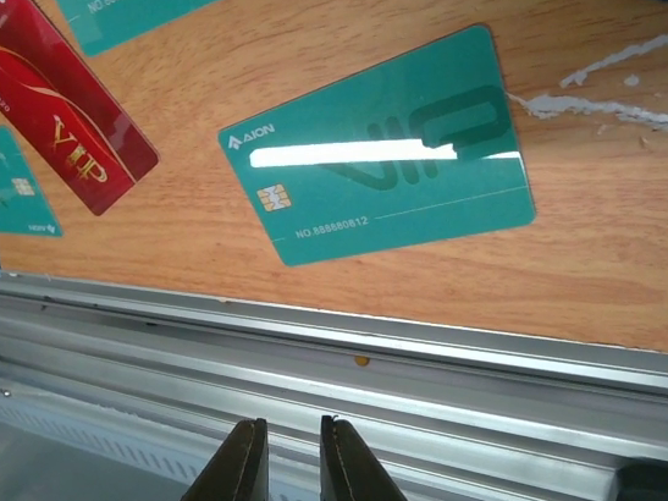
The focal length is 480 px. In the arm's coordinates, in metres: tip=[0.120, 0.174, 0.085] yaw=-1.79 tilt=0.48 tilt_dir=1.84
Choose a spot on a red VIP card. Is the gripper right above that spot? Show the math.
Red VIP card: at (3, 42)
Spot straight below the gripper: (398, 240)
Gap right in the picture: about -0.149 m
Gap up in the picture: about 0.046 m
Picture right, in the arm's axes = (cos(yaw), sin(yaw)) = (cos(-1.79), sin(-1.79)) = (-0.217, -0.976)
Picture up, in the arm's axes = (-sin(yaw), cos(yaw)) = (0.976, -0.217)
Move = gap right * picture right + gap up * picture up = -0.149 * (-0.217, -0.976) + 0.046 * (0.976, -0.217) = (0.077, 0.135) m
Goal = tip + move = (0.120, 0.174) + (0.077, 0.135) = (0.197, 0.309) m
Distance to move = sqrt(0.077^2 + 0.135^2) = 0.155 m
Lined up (within 0.02 m)? 0.155 >= 0.02, so no
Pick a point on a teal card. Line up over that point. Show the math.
Teal card: at (396, 155)
Spot straight below the gripper: (398, 240)
Gap right in the picture: about -0.004 m
Gap up in the picture: about 0.028 m
Picture right, in the arm's axes = (cos(yaw), sin(yaw)) = (cos(-1.79), sin(-1.79)) = (-0.217, -0.976)
Picture up, in the arm's axes = (-sin(yaw), cos(yaw)) = (0.976, -0.217)
Move = gap right * picture right + gap up * picture up = -0.004 * (-0.217, -0.976) + 0.028 * (0.976, -0.217) = (0.028, -0.002) m
Goal = tip + move = (0.120, 0.174) + (0.028, -0.002) = (0.148, 0.172) m
Distance to move = sqrt(0.028^2 + (-0.002)^2) = 0.028 m
Lined up to begin with (within 0.02 m)? 0.028 >= 0.02, so no
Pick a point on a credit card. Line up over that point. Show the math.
Credit card: at (105, 15)
Spot straight below the gripper: (398, 240)
Gap right in the picture: about -0.099 m
Gap up in the picture: about 0.058 m
Picture right, in the arm's axes = (cos(yaw), sin(yaw)) = (cos(-1.79), sin(-1.79)) = (-0.217, -0.976)
Picture up, in the arm's axes = (-sin(yaw), cos(yaw)) = (0.976, -0.217)
Move = gap right * picture right + gap up * picture up = -0.099 * (-0.217, -0.976) + 0.058 * (0.976, -0.217) = (0.078, 0.084) m
Goal = tip + move = (0.120, 0.174) + (0.078, 0.084) = (0.198, 0.258) m
Distance to move = sqrt(0.078^2 + 0.084^2) = 0.115 m
Lined up to begin with (within 0.02 m)? 0.115 >= 0.02, so no
